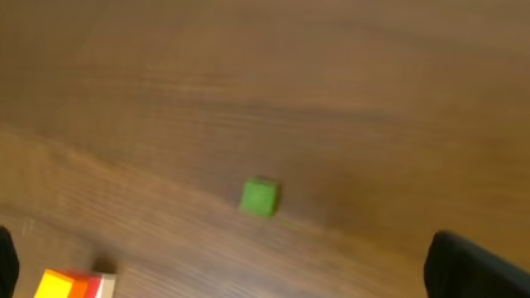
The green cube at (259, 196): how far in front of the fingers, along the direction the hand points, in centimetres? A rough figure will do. 22 centimetres more.
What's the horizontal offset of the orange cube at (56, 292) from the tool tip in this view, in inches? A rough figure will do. 5 inches to the left, approximately.
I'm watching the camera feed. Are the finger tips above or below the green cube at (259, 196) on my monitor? The finger tips appear below the green cube at (259, 196) in the photo.
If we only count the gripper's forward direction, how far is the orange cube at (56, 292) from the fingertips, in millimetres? Still 140 millimetres.
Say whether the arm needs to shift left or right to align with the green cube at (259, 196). It's right for the green cube at (259, 196).
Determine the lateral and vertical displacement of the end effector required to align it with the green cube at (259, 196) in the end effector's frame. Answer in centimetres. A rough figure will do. You'd move 3 centimetres to the right and 16 centimetres down.
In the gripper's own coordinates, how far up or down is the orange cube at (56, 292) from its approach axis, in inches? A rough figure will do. Move 7 inches down.
